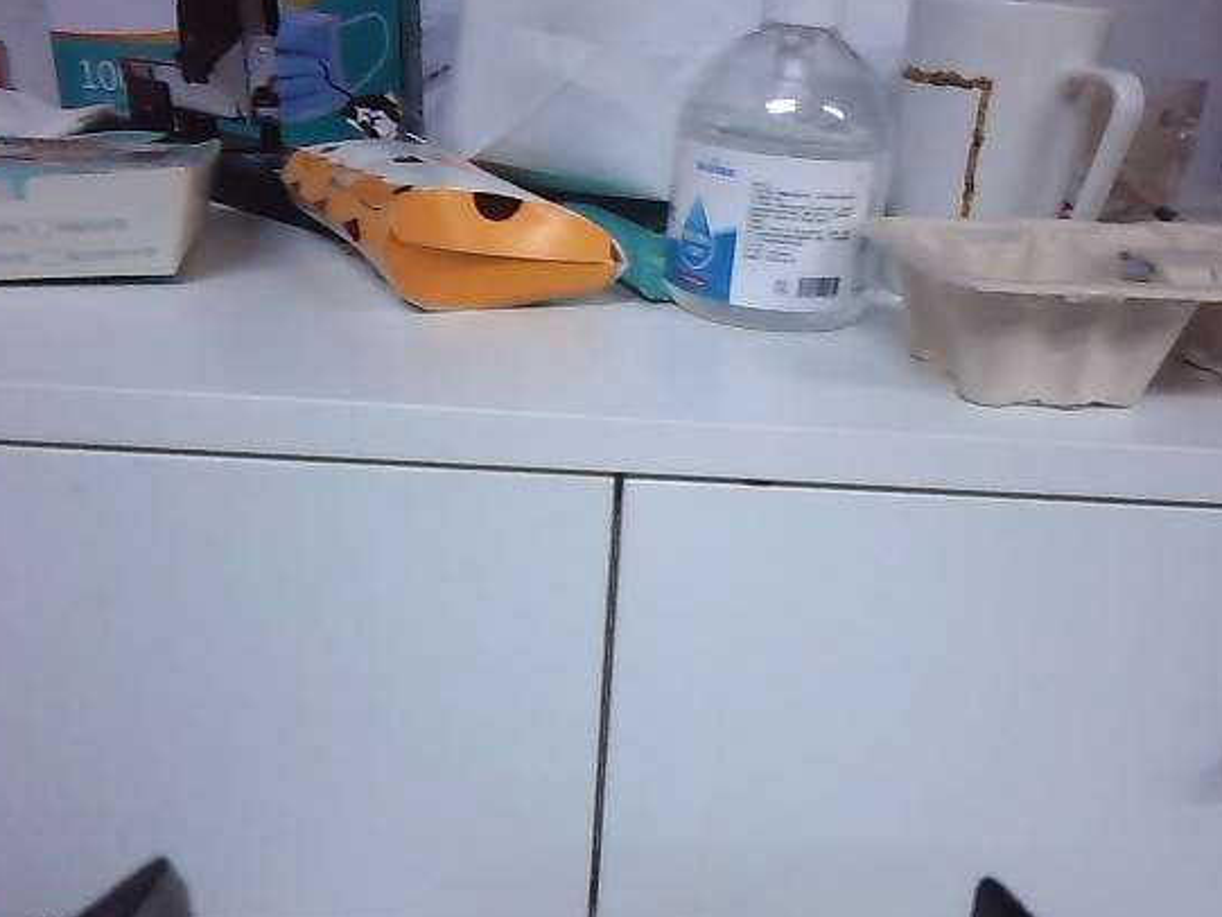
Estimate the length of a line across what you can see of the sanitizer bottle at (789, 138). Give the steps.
Physical size ≈ 7.7 cm
Edge pixels: (677, 127), (884, 149)
Size in pixels = √((884 - 677)² + (149 - 127)²) = 208 px
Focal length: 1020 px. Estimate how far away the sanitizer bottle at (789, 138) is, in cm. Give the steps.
Depth = focal length × physical size / size in pixels = 1020 × 7.7 / 208 = 37.8 cm
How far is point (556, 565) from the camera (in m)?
0.316
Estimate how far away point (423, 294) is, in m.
0.370
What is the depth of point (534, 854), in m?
0.366
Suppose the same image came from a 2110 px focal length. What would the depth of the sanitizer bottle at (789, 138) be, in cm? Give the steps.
Depth = focal length × physical size / size in pixels = 2110 × 7.7 / 208 = 78.1 cm
